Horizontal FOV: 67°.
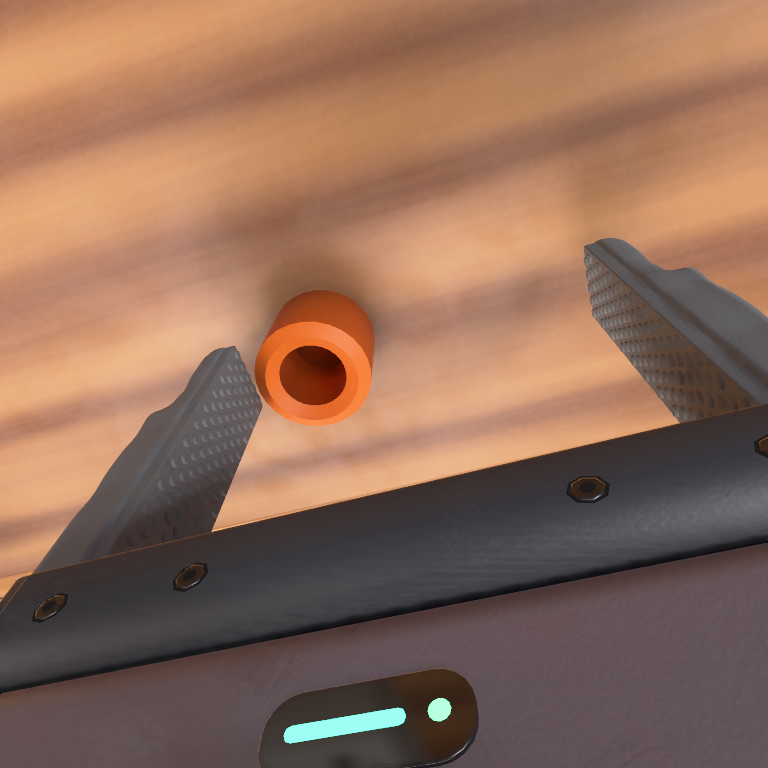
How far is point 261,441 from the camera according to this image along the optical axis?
0.779 feet

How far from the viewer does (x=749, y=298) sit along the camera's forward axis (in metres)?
0.20

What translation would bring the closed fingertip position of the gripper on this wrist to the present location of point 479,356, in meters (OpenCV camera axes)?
(0.027, 0.006, 0.032)

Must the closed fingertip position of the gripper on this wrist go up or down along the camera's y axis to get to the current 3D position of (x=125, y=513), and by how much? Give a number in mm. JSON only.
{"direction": "down", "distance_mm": 42}

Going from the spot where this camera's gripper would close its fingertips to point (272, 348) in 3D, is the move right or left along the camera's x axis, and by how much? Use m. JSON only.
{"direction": "left", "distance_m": 0.044}

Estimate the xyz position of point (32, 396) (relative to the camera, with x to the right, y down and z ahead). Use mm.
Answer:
(-139, 5, 230)

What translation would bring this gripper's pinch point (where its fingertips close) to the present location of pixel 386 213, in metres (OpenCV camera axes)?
(-0.008, -0.040, 0.009)

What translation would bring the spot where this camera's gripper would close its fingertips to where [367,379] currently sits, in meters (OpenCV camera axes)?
(-0.014, 0.015, 0.003)

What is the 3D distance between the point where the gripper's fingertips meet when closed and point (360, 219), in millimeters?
43

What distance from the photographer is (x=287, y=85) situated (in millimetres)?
176

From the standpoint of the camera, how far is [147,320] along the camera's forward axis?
0.21m

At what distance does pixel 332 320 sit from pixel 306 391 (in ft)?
0.10

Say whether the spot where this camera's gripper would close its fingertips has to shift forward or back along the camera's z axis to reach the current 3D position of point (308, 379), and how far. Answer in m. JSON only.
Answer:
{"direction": "forward", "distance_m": 0.024}

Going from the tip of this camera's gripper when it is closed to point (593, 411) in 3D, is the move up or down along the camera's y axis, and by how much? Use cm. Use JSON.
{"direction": "down", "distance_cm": 2.7}

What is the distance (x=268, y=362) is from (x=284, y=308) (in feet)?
0.09

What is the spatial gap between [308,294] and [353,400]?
0.04 m

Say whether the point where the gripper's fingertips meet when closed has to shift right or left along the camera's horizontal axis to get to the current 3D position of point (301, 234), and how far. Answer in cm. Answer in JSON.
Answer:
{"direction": "left", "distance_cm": 3.7}

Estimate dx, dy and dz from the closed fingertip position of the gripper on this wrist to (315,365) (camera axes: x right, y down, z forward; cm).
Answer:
(-3.4, 1.0, 3.4)

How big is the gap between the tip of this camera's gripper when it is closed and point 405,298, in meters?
0.03

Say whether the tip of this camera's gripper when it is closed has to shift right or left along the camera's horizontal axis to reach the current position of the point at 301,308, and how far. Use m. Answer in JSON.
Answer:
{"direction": "left", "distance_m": 0.036}
